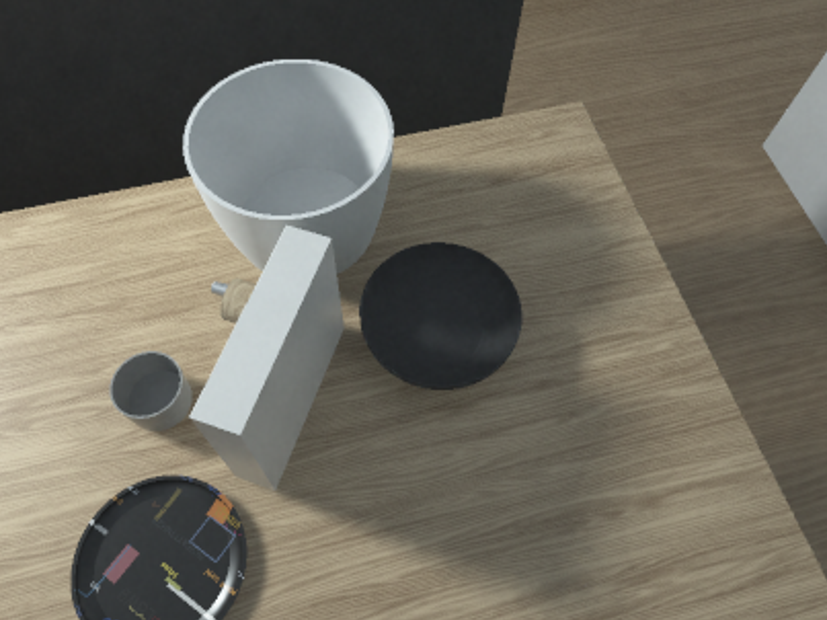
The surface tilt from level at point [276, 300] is 0 degrees.
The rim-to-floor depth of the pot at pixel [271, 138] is 13.5 cm.
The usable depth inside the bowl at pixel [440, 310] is 3.7 cm.
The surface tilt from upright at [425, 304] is 90 degrees.
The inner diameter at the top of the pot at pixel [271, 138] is 18.2 cm.
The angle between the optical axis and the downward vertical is 28 degrees.
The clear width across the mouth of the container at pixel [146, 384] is 6.0 cm.
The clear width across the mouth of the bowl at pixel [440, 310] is 15.2 cm.
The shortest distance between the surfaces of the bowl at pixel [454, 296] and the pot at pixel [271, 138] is 2.8 cm.
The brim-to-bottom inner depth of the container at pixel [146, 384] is 3.7 cm.
